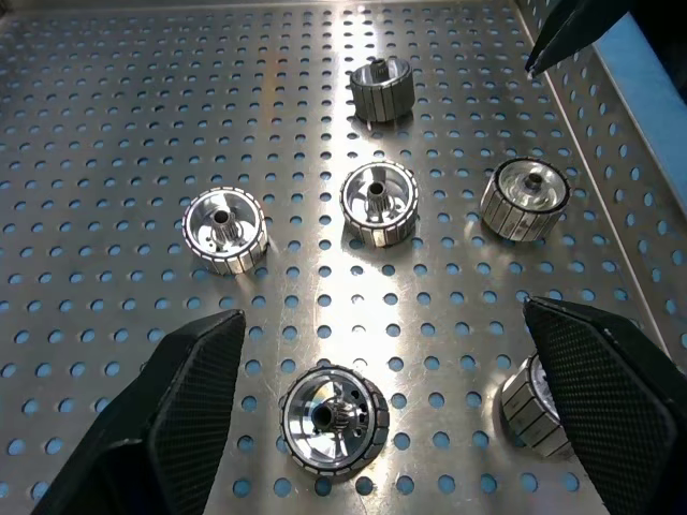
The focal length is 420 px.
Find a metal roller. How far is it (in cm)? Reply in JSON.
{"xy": [526, 197], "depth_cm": 19.4}
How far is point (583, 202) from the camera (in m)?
0.216
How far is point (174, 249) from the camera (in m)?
0.208
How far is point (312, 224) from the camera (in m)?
0.210
